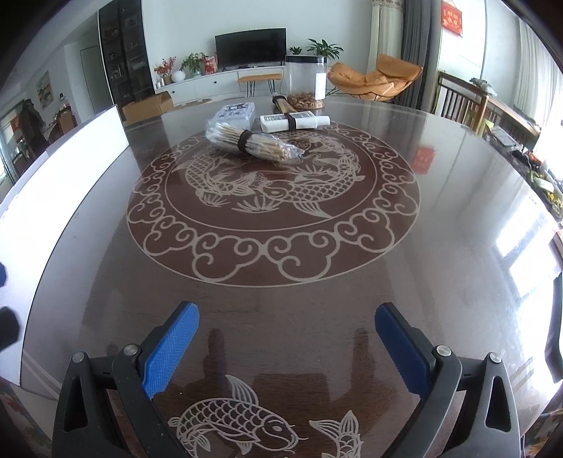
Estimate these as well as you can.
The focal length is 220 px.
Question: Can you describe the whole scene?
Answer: A glossy dark table with a pale fish design fills most of the view, and some packets and a clear container with a dark lid sit toward its far side. Behind it is a living area with a television on a white cabinet, plants, a tan chair and curtains. Two black gripper fingers reach in from the bottom edge.

Question: depth of the white banded packet at pixel (292, 122)
Answer in a sentence.
Answer: In camera coordinates, the white banded packet at pixel (292, 122) has a depth of 29.2 centimetres.

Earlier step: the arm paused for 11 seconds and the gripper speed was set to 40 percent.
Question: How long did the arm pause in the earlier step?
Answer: 11 seconds

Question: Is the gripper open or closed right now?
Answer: It is open.

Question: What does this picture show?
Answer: A robot gripper is held over a shiny dark table decorated with fish and swirl patterns, with a few packets and a container at the far side.

